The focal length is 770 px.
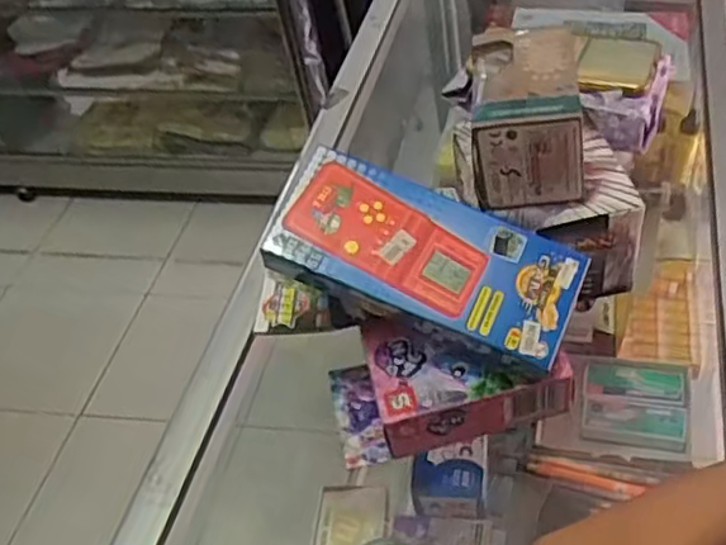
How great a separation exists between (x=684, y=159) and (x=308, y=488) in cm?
55.6

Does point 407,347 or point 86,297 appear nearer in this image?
point 407,347

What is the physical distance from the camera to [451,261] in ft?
1.442

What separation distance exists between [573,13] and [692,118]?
0.618ft

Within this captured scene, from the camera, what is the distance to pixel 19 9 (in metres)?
2.216

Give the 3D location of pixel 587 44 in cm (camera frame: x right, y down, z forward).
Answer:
(19.8, -19.8, 66.6)

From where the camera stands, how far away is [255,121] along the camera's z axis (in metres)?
2.171

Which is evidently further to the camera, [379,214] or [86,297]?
[86,297]

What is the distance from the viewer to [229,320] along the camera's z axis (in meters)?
0.544

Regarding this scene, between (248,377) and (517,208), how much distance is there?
1.150 feet

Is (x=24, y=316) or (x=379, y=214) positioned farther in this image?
(x=24, y=316)

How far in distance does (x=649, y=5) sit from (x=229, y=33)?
139.2cm

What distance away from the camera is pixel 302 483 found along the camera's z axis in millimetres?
722

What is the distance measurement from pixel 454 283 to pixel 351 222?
0.068 m

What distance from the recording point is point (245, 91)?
6.926ft

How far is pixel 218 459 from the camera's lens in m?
0.702

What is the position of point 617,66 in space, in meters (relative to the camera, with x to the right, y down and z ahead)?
(0.225, -0.181, 0.663)

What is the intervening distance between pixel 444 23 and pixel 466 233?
0.739 metres

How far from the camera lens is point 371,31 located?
0.828 meters

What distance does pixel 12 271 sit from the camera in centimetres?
221.5

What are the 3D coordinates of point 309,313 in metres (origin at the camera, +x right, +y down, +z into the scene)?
(-0.032, 0.028, 0.503)
